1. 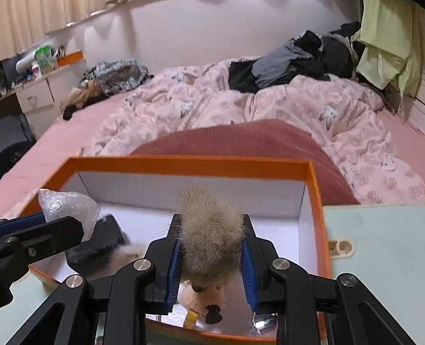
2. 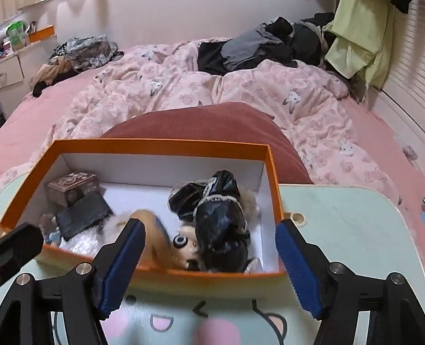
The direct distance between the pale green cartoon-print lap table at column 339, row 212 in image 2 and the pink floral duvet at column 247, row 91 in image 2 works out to 45.9 cm.
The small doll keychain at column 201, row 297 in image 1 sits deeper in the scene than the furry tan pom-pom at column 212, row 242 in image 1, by 3.1 cm.
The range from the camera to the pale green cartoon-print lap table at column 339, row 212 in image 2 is 23.3 cm.
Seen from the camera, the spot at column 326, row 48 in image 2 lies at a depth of 91.7 cm.
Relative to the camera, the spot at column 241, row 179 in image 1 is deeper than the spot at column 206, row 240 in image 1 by 9.1 cm.
